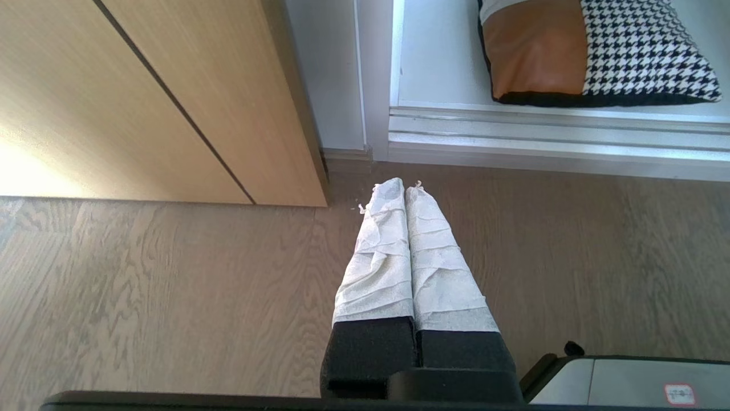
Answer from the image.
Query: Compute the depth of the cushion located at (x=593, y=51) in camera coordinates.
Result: Around 70.2 centimeters.
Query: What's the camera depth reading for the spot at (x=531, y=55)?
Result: Estimated at 70.3 centimeters.
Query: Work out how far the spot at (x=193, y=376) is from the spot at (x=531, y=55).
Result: They're about 87.3 centimeters apart.
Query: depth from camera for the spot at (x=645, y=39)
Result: It's 69.3 centimeters away.
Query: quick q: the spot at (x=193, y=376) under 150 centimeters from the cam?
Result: Yes.
